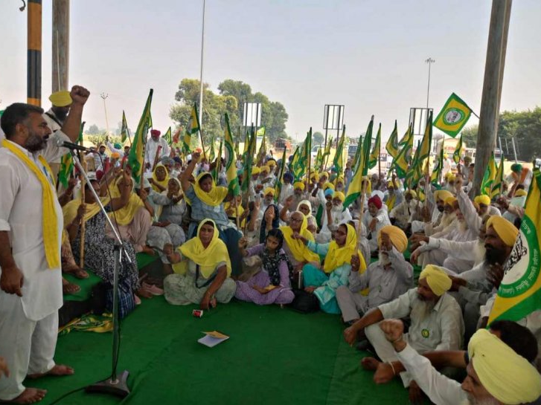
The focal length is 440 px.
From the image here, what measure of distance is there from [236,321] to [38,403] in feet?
5.97

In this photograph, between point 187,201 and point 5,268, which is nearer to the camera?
point 5,268

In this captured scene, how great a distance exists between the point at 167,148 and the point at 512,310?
10357 mm

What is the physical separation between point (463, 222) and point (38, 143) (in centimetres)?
480

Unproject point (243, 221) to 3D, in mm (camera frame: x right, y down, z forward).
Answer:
(-421, 305, 6891)

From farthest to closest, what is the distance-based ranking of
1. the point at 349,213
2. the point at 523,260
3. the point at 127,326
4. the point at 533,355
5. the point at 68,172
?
the point at 349,213 > the point at 68,172 > the point at 127,326 > the point at 523,260 > the point at 533,355

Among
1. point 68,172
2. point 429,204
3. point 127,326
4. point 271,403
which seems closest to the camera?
point 271,403

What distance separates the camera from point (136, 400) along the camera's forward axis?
2.78 m

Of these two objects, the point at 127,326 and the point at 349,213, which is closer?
the point at 127,326

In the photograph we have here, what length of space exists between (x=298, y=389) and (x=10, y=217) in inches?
83.1

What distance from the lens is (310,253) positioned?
5.17 meters

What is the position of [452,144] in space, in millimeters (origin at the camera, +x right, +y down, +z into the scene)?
(13951, -4440, 33487)

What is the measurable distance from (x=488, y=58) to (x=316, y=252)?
5203 millimetres

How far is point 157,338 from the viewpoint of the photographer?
12.1ft

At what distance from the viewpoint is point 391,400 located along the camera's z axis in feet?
9.65

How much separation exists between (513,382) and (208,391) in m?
1.92

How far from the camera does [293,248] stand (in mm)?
5160

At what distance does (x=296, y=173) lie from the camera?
35.9 ft

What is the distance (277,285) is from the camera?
183 inches

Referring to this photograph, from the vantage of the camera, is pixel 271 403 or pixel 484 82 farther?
pixel 484 82

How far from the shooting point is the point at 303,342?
3.77m

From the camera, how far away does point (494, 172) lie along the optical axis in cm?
775

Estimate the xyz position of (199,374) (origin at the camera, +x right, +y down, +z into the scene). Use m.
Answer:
(-0.50, 1.23, 3.13)
